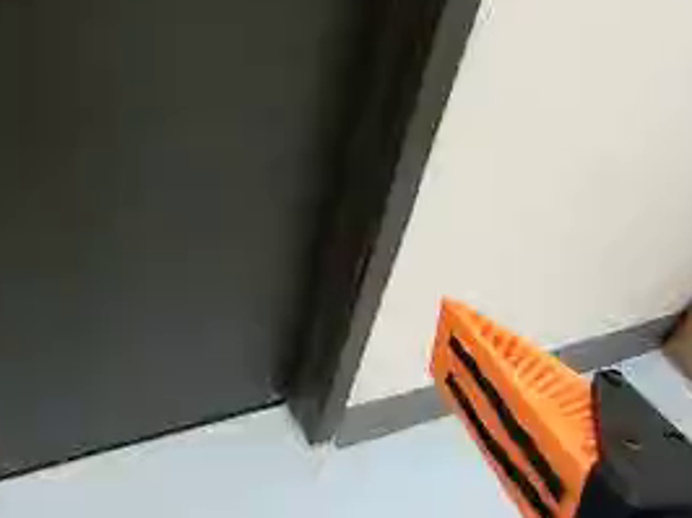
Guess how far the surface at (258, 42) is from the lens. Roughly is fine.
22 in
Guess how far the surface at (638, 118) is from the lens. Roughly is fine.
31 in
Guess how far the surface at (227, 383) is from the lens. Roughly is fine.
40 in
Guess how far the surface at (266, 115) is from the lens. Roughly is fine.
25 in
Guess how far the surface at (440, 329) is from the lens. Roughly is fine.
8 in
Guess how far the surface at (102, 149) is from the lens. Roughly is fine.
23 in
